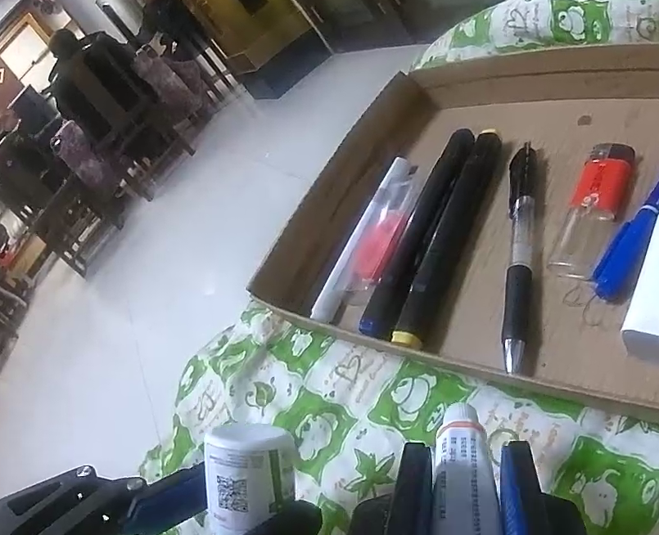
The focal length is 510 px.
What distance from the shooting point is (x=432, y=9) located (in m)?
1.67

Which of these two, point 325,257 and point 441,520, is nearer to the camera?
point 441,520

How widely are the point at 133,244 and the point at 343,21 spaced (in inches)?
59.55

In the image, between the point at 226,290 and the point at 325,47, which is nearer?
the point at 226,290

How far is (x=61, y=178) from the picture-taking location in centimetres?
276.0

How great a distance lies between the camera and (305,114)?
6.942 ft

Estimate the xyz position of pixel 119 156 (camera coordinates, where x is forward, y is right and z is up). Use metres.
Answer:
(2.867, -1.318, 0.692)

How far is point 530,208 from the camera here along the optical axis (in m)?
0.23

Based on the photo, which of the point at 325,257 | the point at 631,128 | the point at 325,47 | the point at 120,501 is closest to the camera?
the point at 120,501

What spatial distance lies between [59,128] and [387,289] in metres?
3.04

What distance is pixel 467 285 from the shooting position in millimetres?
235

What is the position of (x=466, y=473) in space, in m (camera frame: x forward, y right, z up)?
(0.104, 0.030, -0.047)

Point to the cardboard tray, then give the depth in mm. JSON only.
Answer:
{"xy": [625, 65], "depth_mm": 232}

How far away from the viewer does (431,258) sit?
245mm

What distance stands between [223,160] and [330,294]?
226.8cm

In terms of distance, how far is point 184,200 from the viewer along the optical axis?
2429mm

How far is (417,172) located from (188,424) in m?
0.21

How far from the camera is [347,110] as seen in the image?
1835mm
